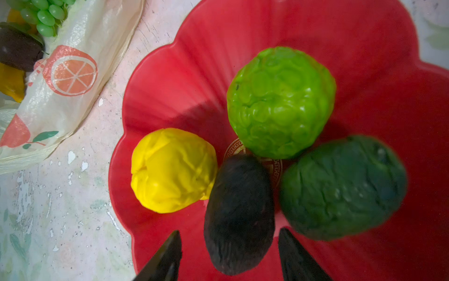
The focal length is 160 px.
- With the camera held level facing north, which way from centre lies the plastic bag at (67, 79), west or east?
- West
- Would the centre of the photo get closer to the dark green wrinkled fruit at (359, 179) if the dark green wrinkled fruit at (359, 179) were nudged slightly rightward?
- No
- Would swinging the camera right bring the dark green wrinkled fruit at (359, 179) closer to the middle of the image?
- Yes
